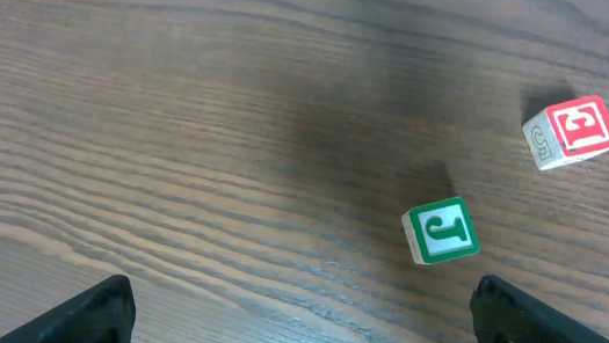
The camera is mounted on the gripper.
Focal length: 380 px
- How far is the spot at pixel (477, 226) from me, looking through this camera in centimeters? Use a full sentence.
- The photo places the spot at pixel (477, 226) at a depth of 22.5 centimeters.
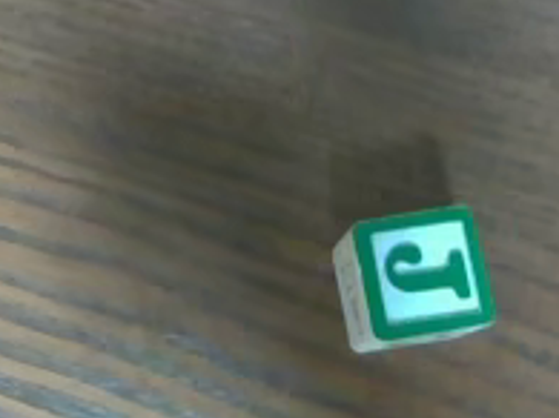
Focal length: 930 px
- How far is the spot at pixel (253, 198) from me, looking through this camera in centimeters? Use a full sentence.
- The photo places the spot at pixel (253, 198) at a depth of 26.7 centimeters.
